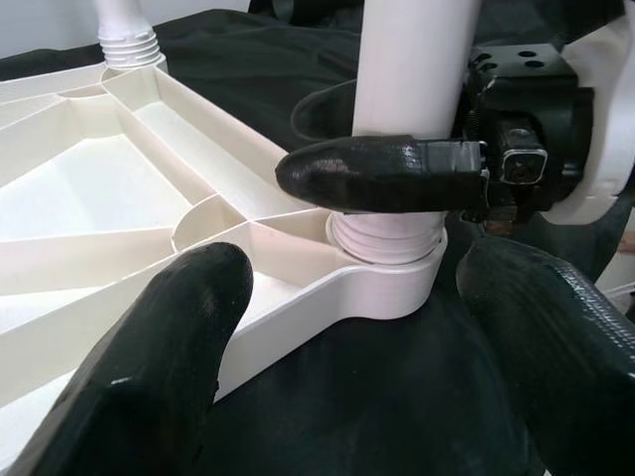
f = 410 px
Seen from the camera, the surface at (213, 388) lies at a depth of seventy-seven millimetres.
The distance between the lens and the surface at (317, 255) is one hundred seventy-one millimetres.
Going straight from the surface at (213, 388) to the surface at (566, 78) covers one hundred twenty-two millimetres.
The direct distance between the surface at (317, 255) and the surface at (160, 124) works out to one hundred ninety-nine millimetres.
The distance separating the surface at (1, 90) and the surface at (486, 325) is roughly three hundred sixty-four millimetres.
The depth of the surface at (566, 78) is one hundred fourteen millimetres.
